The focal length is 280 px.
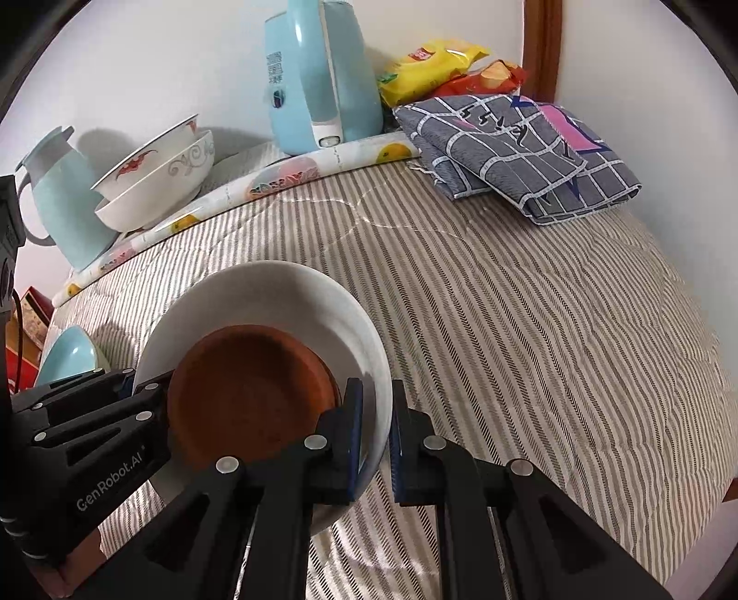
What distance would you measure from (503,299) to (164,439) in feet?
0.696

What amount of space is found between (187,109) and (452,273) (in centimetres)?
45.9

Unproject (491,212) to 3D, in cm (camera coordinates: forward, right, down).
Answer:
(23.5, 10.7, -9.5)

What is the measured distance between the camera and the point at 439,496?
0.205ft

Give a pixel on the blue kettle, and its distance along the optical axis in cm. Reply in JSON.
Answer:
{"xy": [318, 74], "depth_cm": 18.1}

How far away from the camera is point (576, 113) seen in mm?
333

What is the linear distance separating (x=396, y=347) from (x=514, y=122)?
288 millimetres

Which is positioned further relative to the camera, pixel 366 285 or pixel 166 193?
pixel 166 193

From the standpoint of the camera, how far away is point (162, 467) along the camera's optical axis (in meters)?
0.081

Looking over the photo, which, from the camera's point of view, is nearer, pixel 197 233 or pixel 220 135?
pixel 197 233

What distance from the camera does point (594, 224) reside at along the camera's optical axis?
22.4 centimetres

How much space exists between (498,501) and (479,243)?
19.6 cm

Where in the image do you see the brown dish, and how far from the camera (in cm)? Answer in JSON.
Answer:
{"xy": [252, 393], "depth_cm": 11.6}

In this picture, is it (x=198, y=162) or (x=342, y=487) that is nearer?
(x=342, y=487)

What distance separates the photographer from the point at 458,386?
6.25 inches

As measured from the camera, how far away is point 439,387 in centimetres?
16.0

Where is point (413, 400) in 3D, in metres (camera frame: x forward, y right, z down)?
(0.157, 0.022, 0.049)

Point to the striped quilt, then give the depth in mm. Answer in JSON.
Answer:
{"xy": [531, 333], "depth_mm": 170}

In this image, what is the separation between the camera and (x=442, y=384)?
16.0cm

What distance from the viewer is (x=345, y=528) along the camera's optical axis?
121 millimetres

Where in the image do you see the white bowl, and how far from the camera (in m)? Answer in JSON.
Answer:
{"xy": [295, 300], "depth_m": 0.130}
